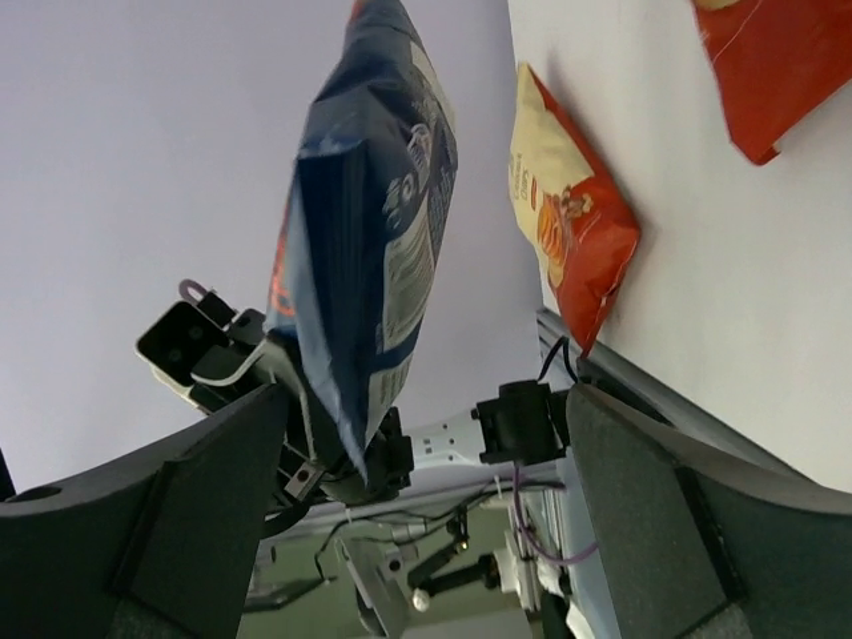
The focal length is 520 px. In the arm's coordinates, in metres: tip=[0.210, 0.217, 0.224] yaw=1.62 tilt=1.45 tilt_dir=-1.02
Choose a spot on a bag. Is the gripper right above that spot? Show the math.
Bag: pixel (377, 160)
Where the gripper would land: (425, 393)
Offset right in the image ≈ -0.046 m
Offset up in the image ≈ 0.051 m
Image right, in the arm's axes = (cos(yaw), sin(yaw)) = (cos(1.62), sin(1.62)) = (-0.049, 0.999)
Image up, in the arm's axes = (-sin(yaw), cos(yaw)) = (-0.999, -0.049)
Move = offset right × image right + offset up × image up = -0.046 × (-0.049, 0.999) + 0.051 × (-0.999, -0.049) = (-0.049, -0.048) m
Goal = tip + move = (0.210, 0.217) + (-0.049, -0.048) = (0.161, 0.169) m
Distance to move = √((-0.049)² + (-0.048)²) = 0.069 m
Lined up (within 0.02 m)? 0.069 ≥ 0.02, so no
